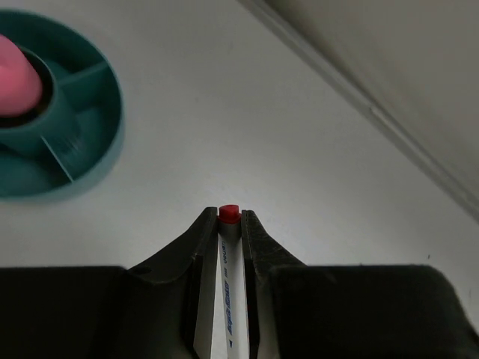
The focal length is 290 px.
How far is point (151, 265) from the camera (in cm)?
7.8
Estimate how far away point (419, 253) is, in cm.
45.2
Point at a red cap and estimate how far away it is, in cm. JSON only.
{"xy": [230, 216], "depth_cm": 14.7}
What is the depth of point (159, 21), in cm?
36.2
